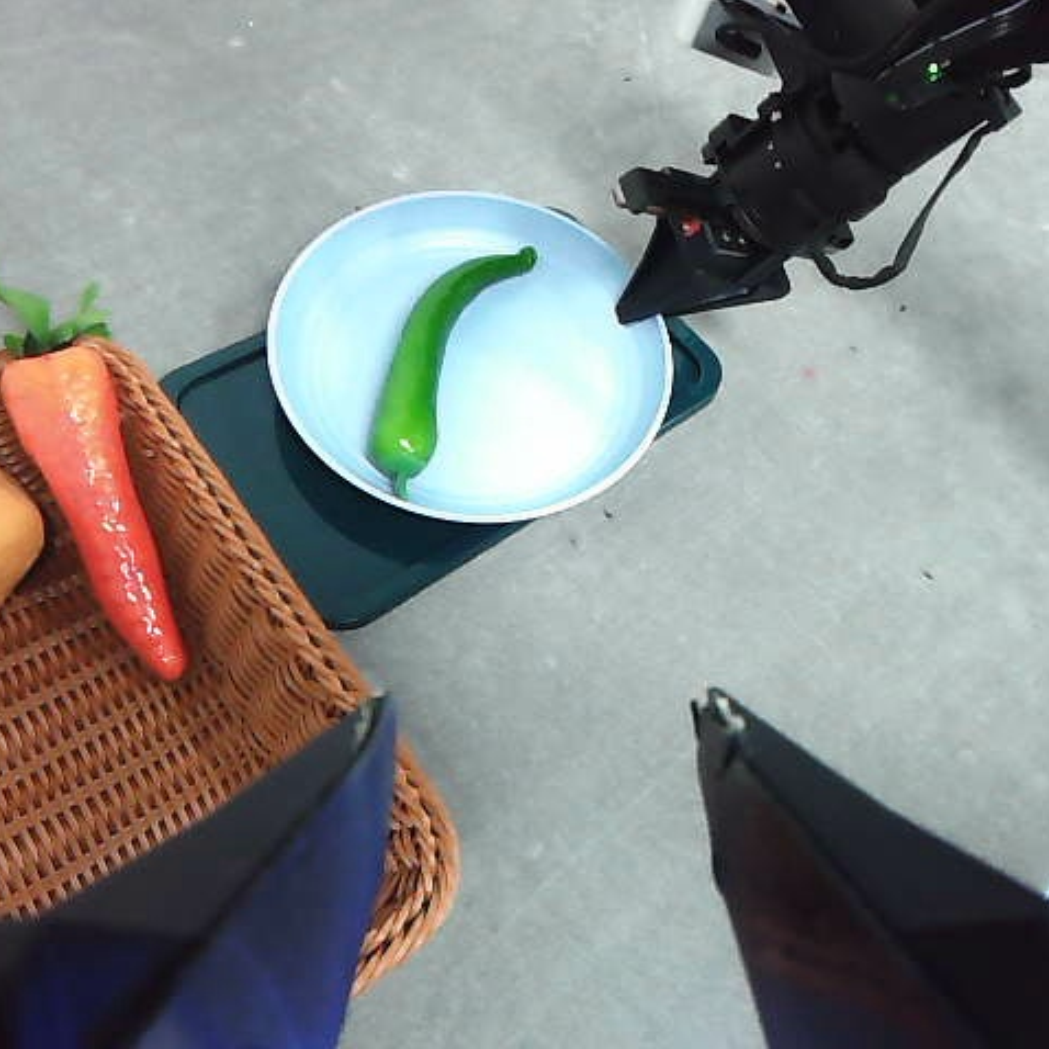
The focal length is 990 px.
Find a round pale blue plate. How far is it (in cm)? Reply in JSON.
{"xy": [556, 389], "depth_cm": 52.8}
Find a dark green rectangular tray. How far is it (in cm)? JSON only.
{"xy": [361, 554], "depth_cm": 45.9}
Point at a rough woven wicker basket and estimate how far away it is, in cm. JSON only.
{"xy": [14, 758], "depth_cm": 37.9}
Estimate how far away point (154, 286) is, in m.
0.526
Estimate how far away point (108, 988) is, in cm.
6.2
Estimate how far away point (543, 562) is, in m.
0.476
